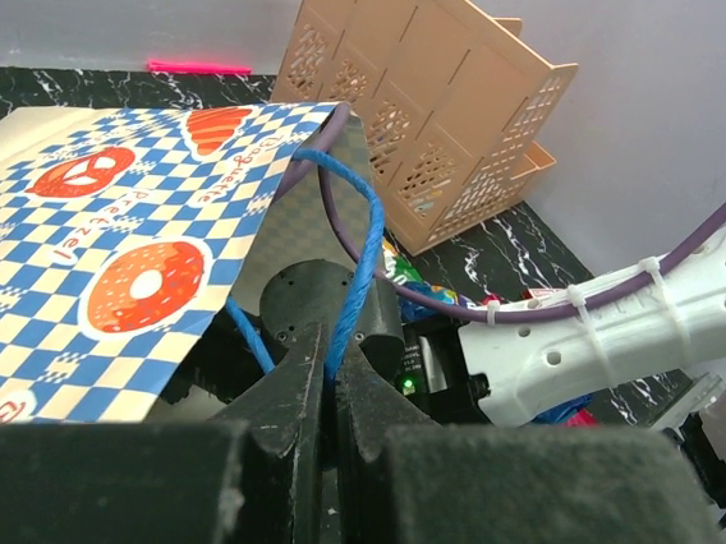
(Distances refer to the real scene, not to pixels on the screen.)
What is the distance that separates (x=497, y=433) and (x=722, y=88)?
83.4 cm

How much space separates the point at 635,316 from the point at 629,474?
26.4cm

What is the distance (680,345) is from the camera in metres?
0.262

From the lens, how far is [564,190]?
2.855 feet

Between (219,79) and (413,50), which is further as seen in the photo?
(219,79)

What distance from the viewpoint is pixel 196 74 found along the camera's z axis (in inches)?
28.05

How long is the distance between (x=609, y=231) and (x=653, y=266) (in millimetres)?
615

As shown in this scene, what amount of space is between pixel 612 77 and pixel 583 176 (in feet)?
0.508

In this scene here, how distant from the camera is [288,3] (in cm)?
74.3

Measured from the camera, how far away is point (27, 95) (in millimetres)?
549

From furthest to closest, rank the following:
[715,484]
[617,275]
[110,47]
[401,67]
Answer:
[110,47] > [401,67] > [715,484] > [617,275]

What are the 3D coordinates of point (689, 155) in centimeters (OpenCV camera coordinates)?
(45.8, -16.4, 72.2)

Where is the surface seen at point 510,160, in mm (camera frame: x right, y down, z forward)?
(180, -137, 622)

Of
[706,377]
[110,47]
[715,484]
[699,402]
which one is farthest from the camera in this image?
[706,377]

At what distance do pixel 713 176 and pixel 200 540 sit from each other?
85.0 cm

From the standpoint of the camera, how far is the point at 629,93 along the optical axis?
0.763m

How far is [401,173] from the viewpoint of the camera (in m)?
0.622

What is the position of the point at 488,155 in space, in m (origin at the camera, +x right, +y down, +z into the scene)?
(0.134, -0.125, 0.541)

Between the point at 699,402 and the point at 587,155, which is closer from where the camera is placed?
the point at 699,402

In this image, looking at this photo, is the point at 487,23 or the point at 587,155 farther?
the point at 587,155

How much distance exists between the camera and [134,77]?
0.650m

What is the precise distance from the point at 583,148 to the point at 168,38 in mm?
658

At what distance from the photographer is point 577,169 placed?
0.847m
